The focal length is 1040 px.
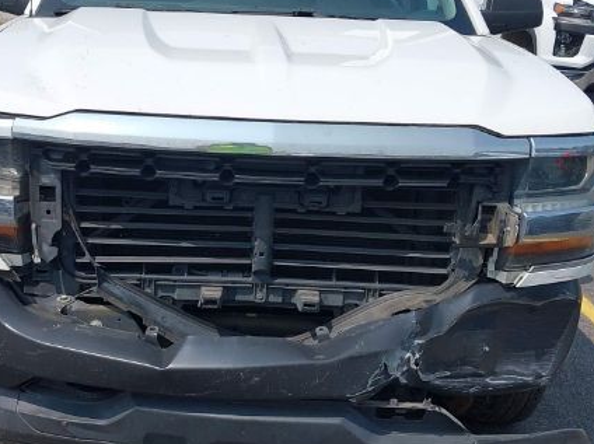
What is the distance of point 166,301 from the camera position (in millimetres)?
2971

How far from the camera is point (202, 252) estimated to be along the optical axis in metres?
2.99

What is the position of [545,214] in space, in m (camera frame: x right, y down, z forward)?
(0.69, -0.02, 2.94)

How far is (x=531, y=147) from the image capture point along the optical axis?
9.47 feet

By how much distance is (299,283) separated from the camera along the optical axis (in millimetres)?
2992

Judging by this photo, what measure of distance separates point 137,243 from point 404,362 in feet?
2.67

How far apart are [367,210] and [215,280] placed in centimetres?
49

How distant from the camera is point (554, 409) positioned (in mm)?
4198

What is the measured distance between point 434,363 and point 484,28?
185 cm

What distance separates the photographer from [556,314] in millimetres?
3054

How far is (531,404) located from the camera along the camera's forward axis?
3.64 metres

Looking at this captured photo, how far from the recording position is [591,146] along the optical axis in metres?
3.00

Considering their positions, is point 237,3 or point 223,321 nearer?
point 223,321

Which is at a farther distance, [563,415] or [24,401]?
[563,415]

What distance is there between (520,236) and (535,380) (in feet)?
1.47

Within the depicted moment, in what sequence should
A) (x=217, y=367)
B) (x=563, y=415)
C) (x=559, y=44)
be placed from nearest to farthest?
(x=217, y=367)
(x=563, y=415)
(x=559, y=44)

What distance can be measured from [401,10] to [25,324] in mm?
2312

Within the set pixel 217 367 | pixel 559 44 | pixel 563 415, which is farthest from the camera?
pixel 559 44

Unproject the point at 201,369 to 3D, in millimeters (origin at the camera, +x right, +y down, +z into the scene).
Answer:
(-254, 388, 2738)

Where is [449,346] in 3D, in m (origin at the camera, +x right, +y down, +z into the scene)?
(0.42, 0.34, 2.91)

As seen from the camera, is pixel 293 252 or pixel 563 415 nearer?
pixel 293 252

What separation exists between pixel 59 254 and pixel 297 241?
684 mm

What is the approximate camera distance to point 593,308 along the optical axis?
550cm
